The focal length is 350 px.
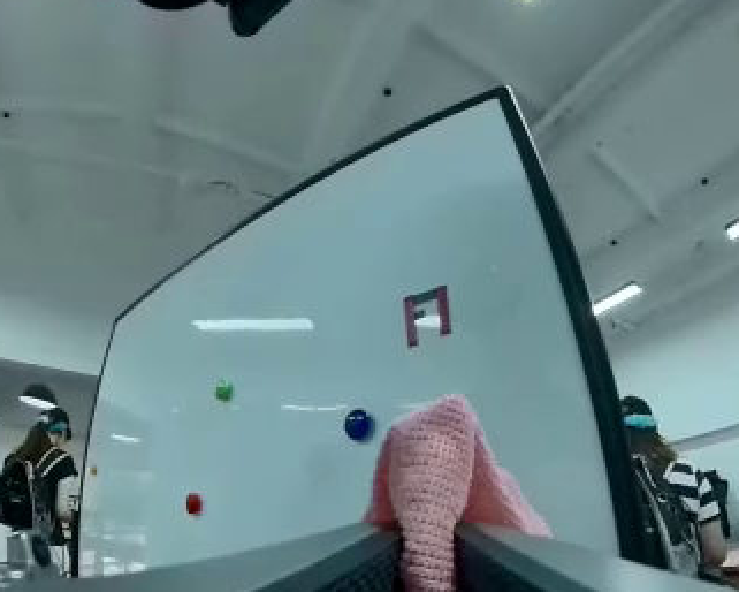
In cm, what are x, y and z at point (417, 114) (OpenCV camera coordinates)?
(32.1, -134.9, 247.6)

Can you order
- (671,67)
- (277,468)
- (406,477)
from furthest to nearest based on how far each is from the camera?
1. (671,67)
2. (277,468)
3. (406,477)

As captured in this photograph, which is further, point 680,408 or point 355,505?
point 680,408

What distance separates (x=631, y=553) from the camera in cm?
14.9

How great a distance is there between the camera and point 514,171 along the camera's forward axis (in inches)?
14.37

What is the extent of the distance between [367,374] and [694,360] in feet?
14.16

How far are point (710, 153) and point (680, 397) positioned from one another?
8.400 ft

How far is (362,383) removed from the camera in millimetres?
347

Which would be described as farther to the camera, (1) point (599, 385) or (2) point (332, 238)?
(2) point (332, 238)

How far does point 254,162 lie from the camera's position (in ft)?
9.77

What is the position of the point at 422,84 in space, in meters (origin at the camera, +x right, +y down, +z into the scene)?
(0.324, -1.486, 2.292)

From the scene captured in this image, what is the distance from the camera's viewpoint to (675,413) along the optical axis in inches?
109.76

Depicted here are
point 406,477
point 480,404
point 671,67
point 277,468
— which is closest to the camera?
point 406,477

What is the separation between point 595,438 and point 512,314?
0.13m

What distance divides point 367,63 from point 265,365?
2408 mm

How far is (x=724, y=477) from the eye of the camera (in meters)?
2.12

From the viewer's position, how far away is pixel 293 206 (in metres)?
0.60

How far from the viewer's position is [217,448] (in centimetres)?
44.4

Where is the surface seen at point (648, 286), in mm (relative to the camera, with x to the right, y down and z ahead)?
(3081, -202, 3187)

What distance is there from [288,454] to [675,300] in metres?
4.50

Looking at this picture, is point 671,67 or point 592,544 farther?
point 671,67

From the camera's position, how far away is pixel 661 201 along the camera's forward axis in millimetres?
2449

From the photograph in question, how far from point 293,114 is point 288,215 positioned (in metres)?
2.41
